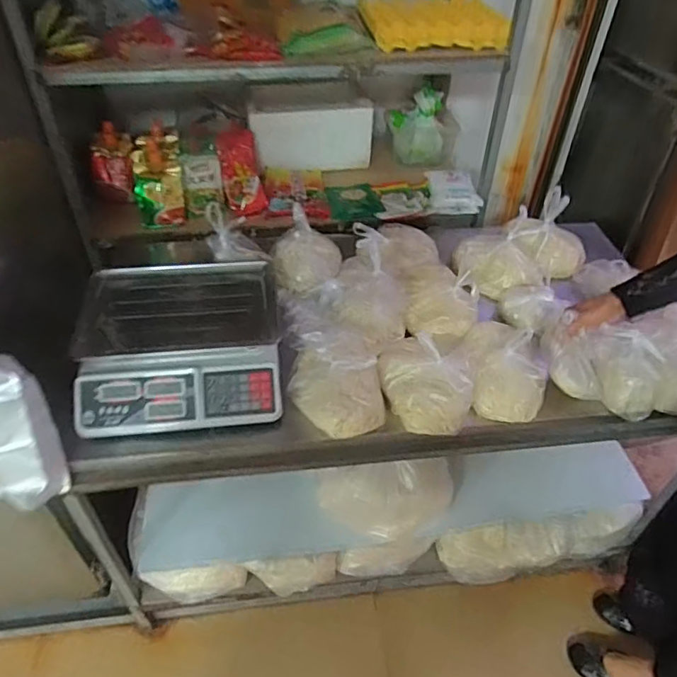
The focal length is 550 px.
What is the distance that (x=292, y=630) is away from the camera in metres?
1.30

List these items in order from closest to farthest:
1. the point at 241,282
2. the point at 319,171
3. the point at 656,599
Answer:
1. the point at 241,282
2. the point at 656,599
3. the point at 319,171

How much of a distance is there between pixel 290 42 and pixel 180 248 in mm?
571

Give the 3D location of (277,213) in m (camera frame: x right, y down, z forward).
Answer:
(-0.150, -0.306, 1.347)

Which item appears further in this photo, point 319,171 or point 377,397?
point 319,171

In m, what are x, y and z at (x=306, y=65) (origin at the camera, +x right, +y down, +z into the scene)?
(-0.065, -0.559, 1.126)

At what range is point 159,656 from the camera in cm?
131.4

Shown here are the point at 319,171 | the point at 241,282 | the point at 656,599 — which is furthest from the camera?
the point at 319,171

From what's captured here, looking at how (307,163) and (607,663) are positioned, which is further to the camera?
(307,163)

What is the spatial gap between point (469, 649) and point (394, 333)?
837 mm

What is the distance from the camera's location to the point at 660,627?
3.821ft

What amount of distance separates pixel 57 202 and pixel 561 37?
1401 mm

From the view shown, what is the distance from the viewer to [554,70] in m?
1.61

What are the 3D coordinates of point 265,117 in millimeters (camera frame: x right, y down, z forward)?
(-203, -610, 1520)

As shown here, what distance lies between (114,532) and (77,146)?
0.93m

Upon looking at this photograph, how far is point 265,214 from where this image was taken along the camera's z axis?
1.36 metres

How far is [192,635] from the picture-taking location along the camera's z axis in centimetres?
131.7

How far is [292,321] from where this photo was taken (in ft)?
3.28

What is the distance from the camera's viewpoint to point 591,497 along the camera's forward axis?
1236 mm

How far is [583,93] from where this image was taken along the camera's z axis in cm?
163.9

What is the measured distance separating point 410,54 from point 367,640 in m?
1.33

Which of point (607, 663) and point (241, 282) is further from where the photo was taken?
point (607, 663)

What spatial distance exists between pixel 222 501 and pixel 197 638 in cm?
34.4
